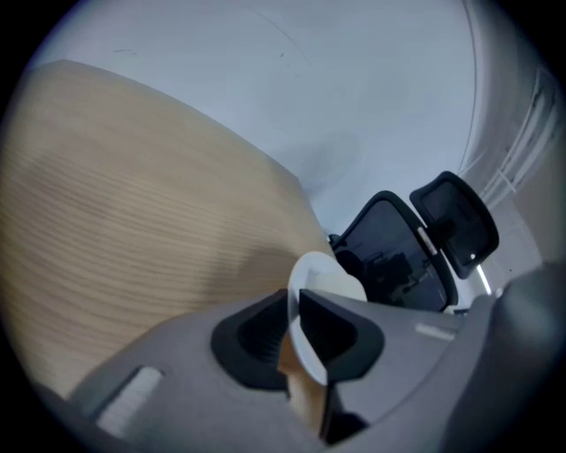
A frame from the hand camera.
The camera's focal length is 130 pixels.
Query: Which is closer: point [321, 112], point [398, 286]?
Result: point [321, 112]
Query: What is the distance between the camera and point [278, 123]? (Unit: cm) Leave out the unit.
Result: 30.1
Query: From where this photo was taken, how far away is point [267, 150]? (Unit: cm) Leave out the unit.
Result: 36.0
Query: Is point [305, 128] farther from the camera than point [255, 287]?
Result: yes
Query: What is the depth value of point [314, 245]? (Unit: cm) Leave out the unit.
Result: 28.4
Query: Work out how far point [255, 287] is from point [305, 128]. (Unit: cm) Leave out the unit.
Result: 40.7
